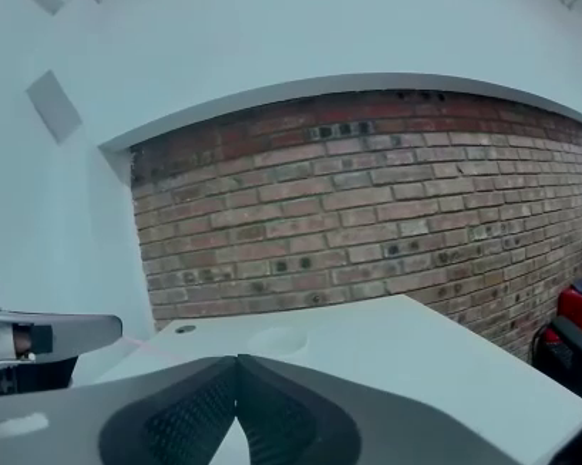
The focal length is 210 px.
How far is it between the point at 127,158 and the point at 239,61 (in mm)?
545

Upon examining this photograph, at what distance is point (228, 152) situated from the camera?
0.693 meters

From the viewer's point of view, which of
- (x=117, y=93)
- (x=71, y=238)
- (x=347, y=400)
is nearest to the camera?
(x=347, y=400)

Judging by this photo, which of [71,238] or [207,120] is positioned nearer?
[71,238]

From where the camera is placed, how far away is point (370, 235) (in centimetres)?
69.8

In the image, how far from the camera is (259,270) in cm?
68.0

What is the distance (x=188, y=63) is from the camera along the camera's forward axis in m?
0.545

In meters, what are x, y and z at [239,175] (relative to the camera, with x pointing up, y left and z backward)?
(0.191, 0.164, -0.692)

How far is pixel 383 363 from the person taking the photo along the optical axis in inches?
13.59

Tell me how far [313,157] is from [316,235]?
0.253 m

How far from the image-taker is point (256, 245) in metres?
0.684

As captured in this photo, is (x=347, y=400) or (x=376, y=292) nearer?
(x=347, y=400)

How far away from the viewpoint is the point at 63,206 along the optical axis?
0.458m

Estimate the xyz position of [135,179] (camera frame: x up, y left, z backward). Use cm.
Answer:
(21.9, 57.6, -67.7)

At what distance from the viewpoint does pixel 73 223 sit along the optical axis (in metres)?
0.456

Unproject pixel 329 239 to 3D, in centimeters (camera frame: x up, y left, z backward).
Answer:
(-2.2, -12.2, -69.3)

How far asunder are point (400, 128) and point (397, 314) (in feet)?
1.989

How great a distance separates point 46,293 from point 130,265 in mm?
299

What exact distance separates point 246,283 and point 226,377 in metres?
0.612

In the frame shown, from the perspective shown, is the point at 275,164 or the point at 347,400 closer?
the point at 347,400

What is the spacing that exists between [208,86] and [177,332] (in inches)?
29.96

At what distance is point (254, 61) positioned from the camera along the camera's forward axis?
0.558 m

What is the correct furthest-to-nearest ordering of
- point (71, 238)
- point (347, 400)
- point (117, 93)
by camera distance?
point (117, 93)
point (71, 238)
point (347, 400)
